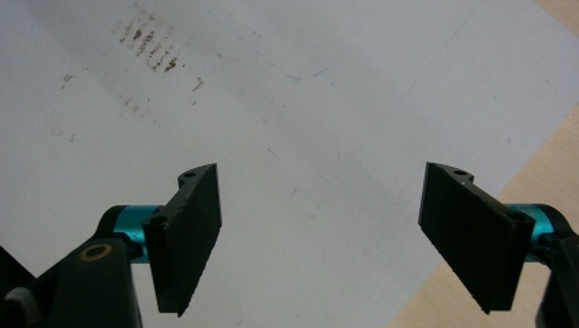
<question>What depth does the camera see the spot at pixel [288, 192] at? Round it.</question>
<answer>Around 28 cm.</answer>
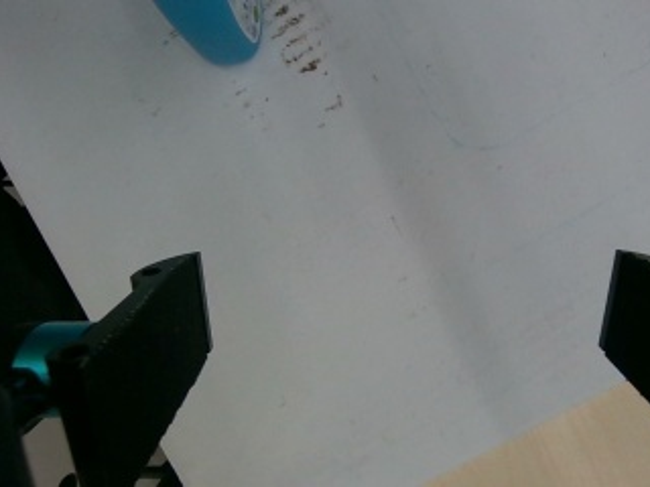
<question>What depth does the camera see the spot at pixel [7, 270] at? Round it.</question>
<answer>Around 40 cm.</answer>
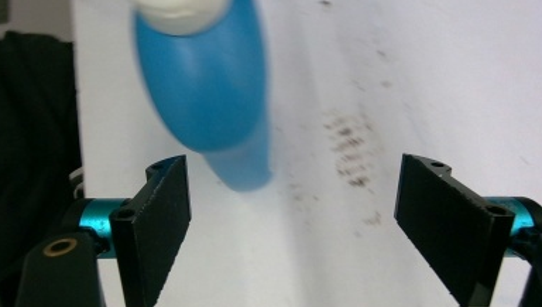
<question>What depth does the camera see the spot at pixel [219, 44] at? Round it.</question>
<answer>Around 11 cm.</answer>
